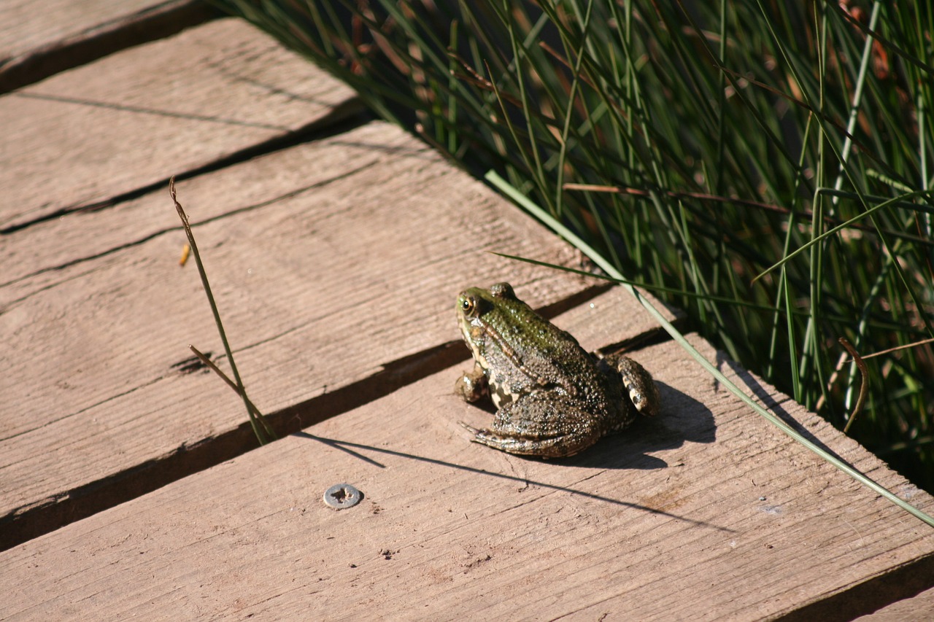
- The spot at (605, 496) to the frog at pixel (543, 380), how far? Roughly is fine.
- 49 millimeters
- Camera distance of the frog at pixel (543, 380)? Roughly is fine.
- 337 millimeters
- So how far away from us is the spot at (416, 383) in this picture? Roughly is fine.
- 355 millimeters
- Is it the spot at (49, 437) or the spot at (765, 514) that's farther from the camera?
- The spot at (49, 437)
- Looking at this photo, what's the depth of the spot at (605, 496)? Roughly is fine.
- 303 millimeters
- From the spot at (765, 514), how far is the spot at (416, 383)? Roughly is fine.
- 122 millimeters
